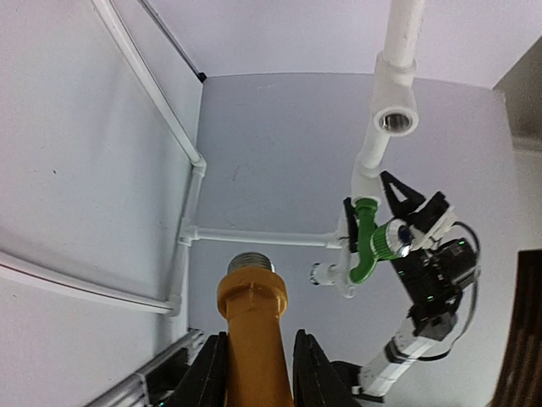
Could you check which is nearer to the camera, the spot at pixel column 249, row 255 or the yellow-orange plastic faucet located at column 252, row 340?

yellow-orange plastic faucet located at column 252, row 340

how far away is the spot at pixel column 238, row 110 from the camera in this shot
(in inches) Leave out the unit.

31.2

Looking at this photo, what's the depth of the spot at pixel column 274, row 213 (inches)? Leave out the unit.

29.4

what is distance of the spot at pixel column 511, row 149 to the camera
(in inches) Leave out the unit.

25.5

please estimate depth for the spot at pixel column 151, row 232
(in inches) Leave out the unit.

21.6

